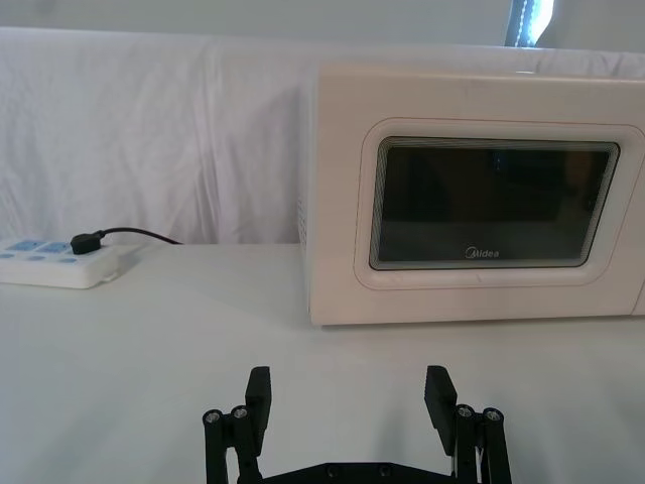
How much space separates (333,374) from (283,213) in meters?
0.39

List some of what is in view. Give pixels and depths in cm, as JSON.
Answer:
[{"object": "white power strip", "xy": [60, 263], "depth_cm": 47.0}]

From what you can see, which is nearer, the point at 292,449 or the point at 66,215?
the point at 292,449

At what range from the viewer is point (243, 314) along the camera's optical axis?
0.43 m

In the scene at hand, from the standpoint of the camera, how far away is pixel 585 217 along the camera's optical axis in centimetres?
38.4

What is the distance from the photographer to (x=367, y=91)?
12.18 inches

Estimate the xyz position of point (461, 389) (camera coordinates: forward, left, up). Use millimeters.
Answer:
(330, -112, -123)

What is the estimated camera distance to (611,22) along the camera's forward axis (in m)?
0.84

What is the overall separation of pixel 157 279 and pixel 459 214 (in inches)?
14.48

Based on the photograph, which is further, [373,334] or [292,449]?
[373,334]

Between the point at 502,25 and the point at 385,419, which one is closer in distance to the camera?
the point at 385,419

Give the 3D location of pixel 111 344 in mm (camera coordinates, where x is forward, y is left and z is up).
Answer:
(375, 203, -97)

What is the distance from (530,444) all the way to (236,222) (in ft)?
1.76

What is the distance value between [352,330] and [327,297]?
54 mm

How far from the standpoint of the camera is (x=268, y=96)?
2.026 ft

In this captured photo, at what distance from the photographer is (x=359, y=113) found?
1.035 feet

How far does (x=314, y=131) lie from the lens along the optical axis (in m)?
0.32

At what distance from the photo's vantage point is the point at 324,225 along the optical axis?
0.35m
